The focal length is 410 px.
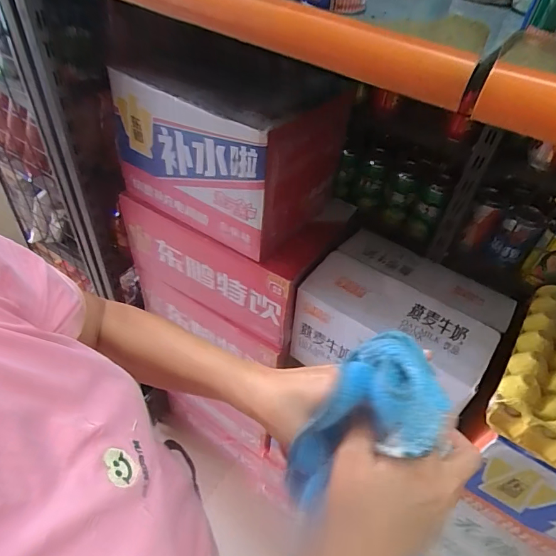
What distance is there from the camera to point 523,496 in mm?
607

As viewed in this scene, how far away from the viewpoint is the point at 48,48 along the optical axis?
2.141 ft

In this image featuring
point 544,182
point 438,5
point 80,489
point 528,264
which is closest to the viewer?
point 80,489

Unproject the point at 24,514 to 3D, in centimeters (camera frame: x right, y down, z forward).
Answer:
(-12.9, 12.1, 20.9)

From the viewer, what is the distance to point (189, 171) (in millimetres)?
702

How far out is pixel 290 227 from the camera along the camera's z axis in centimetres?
73.6

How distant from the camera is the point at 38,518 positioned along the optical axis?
213 millimetres

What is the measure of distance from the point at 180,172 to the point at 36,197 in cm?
50.2

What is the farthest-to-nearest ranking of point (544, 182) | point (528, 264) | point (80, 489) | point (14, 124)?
point (14, 124)
point (528, 264)
point (544, 182)
point (80, 489)

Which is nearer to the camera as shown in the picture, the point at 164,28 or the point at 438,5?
the point at 438,5

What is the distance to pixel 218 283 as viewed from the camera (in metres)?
0.81

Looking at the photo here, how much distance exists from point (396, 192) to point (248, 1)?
1.521ft

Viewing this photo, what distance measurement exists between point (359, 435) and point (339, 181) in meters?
0.67

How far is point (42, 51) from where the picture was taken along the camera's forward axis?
2.133 ft

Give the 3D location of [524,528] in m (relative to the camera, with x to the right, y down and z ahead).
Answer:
(0.387, 0.392, 0.641)

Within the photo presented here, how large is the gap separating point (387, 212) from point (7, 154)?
87.4 cm

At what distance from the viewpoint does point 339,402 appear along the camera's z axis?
0.27m

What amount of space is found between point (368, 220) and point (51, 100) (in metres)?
0.63

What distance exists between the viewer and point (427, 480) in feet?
0.86

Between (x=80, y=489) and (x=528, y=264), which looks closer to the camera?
(x=80, y=489)

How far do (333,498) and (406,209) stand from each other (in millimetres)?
639

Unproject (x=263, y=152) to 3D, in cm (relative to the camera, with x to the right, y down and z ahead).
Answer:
(-2.1, -17.8, 58.0)

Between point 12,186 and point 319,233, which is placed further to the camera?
point 12,186
